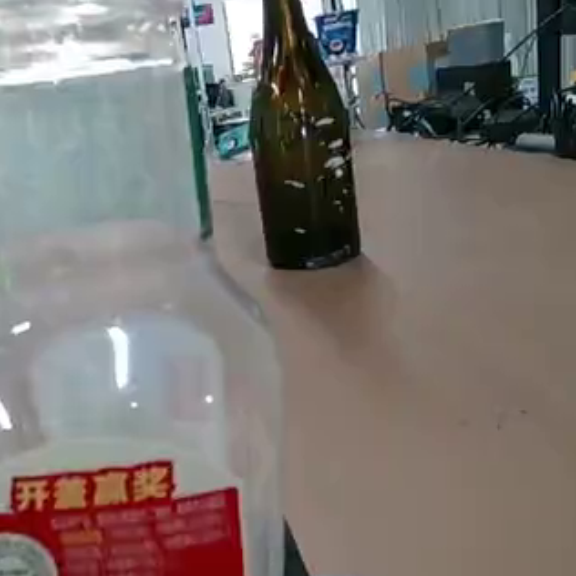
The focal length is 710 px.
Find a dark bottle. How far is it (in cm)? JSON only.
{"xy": [299, 132], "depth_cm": 58.9}
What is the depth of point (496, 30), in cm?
148.0
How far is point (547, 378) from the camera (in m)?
0.36
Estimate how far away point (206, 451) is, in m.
0.10
